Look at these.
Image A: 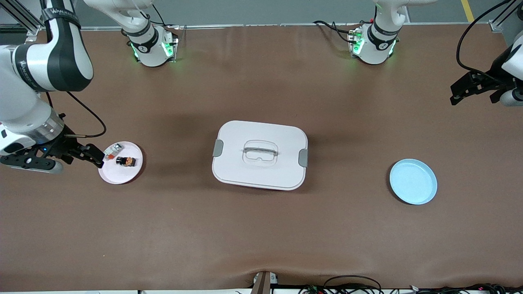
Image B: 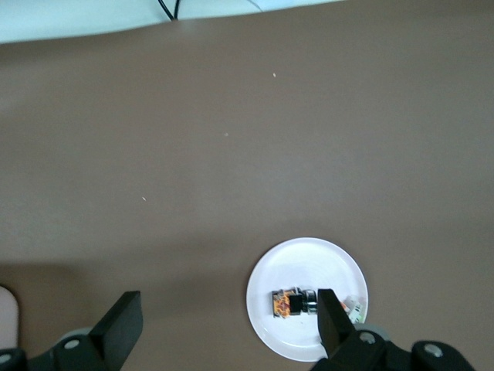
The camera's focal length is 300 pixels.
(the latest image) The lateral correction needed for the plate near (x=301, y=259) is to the right.
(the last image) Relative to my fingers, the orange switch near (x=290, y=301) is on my right.
